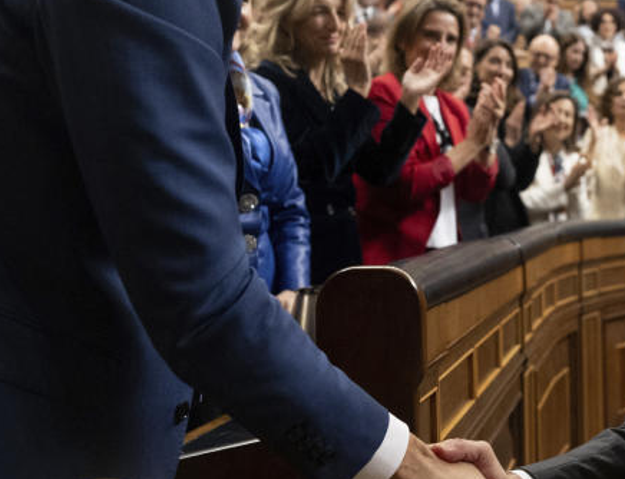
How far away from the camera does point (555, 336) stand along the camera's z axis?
3.18 metres

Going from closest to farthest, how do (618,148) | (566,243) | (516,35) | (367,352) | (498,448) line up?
(367,352)
(498,448)
(566,243)
(618,148)
(516,35)

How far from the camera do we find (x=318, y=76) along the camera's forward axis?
272 centimetres

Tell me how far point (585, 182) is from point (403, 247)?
1765 mm

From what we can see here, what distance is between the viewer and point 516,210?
4.12 meters

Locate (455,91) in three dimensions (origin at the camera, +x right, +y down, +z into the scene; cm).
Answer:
(45, -47, 346)

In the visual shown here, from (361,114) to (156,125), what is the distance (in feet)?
5.47

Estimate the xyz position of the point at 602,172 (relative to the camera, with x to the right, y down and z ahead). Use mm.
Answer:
(1205, -276, 4509)

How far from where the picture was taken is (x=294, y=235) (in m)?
2.47

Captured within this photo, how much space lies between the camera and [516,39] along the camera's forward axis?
7935 mm

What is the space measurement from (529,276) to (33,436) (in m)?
1.81

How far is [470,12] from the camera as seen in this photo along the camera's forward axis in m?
6.39

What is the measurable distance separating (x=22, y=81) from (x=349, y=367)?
614mm

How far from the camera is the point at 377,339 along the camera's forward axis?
1.41 metres

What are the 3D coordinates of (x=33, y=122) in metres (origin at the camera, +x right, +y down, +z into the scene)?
(-0.24, -0.10, 0.98)

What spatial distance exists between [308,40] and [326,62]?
69 millimetres

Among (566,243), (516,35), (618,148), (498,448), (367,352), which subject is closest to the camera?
(367,352)

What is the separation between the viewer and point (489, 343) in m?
2.03

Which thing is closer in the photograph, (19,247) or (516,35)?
(19,247)

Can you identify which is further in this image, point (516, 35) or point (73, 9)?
point (516, 35)

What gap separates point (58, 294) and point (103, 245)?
0.06 meters

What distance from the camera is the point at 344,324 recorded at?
4.64ft
